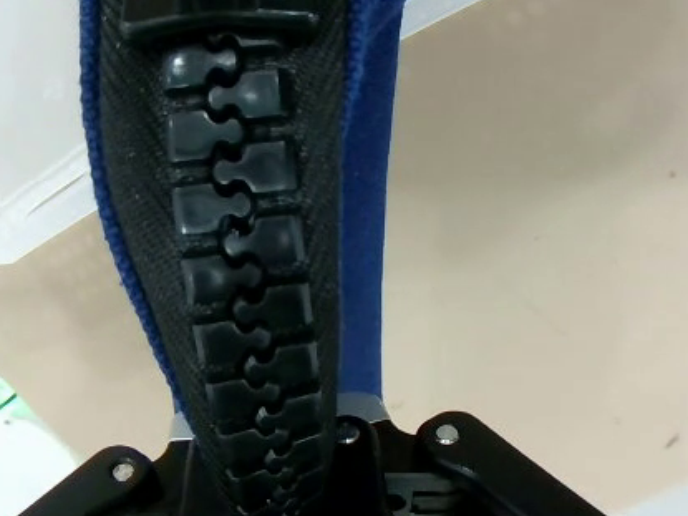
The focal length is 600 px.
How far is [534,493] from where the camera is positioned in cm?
9.1

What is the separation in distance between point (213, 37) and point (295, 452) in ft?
0.18

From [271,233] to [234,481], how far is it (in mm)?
38

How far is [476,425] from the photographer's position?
0.354ft

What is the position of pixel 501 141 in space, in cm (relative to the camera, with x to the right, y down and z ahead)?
(8.2, -5.9, 30.2)

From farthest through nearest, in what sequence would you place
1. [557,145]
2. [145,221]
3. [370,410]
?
1. [557,145]
2. [370,410]
3. [145,221]

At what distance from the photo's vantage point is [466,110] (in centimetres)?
29.9

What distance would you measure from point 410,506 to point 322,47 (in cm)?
8.2

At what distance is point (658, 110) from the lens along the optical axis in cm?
26.8

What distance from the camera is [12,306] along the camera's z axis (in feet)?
1.13

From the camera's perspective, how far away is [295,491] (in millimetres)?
84

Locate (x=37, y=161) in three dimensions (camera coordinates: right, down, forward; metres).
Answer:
(-0.168, -0.051, 0.300)

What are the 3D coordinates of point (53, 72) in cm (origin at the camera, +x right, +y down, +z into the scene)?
(-14.7, -9.3, 27.3)

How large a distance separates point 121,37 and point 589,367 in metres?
0.36

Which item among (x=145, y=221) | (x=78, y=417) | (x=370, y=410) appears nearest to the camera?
(x=145, y=221)

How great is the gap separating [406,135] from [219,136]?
26.0cm

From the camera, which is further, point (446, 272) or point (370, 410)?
point (446, 272)

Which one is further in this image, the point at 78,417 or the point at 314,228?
the point at 78,417

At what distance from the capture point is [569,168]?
297mm

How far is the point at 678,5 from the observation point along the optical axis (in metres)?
0.24

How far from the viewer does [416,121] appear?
1.017ft

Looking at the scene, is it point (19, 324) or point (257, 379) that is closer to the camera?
point (257, 379)

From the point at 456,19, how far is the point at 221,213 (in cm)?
25.0
